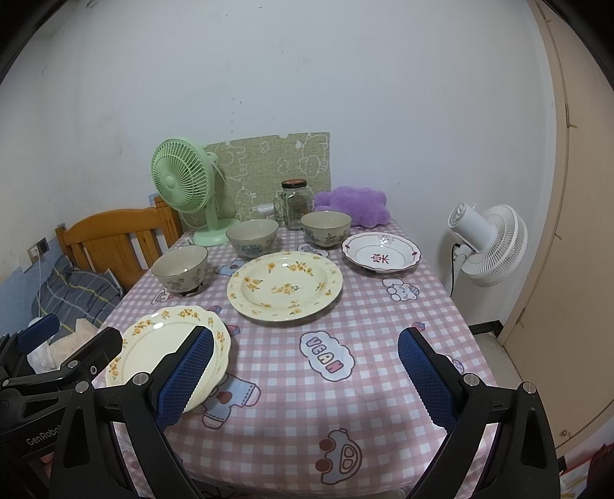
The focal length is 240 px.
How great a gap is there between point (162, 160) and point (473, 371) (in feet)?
2.520

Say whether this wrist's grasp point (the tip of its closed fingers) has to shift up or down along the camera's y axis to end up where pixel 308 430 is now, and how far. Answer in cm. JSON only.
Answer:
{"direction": "down", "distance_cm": 15.1}

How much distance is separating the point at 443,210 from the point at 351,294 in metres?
0.584

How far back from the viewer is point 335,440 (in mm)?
204

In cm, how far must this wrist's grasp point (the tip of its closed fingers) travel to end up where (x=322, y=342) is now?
22.1

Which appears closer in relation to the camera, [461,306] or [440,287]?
[440,287]

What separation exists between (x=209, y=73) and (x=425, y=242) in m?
0.966

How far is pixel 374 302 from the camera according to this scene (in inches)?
15.75

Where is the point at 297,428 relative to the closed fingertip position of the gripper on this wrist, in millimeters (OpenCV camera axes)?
(-9, 150, 91)

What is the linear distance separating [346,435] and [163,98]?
993mm

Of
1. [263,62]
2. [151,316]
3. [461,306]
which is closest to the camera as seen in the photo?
[151,316]

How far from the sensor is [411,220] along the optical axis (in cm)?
77.2

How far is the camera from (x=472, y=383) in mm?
61

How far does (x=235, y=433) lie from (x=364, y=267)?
399 millimetres

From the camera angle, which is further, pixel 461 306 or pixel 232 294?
pixel 461 306

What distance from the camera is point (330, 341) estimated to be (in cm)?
33.3

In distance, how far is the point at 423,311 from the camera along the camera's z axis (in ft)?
1.206

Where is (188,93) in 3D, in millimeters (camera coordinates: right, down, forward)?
(-385, -559, 560)

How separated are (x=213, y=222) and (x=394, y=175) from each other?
597mm

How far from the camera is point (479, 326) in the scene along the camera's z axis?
105.6 cm

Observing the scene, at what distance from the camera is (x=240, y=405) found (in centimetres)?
24.7

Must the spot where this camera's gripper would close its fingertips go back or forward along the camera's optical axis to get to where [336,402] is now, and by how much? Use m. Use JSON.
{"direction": "forward", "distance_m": 0.118}

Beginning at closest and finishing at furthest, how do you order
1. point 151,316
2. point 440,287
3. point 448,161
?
point 151,316 < point 440,287 < point 448,161

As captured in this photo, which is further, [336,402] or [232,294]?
[232,294]

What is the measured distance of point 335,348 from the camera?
32.1 centimetres

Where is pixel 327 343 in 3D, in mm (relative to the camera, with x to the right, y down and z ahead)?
(33, 117, 331)

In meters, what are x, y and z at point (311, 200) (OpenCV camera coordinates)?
(0.019, -0.191, 0.699)
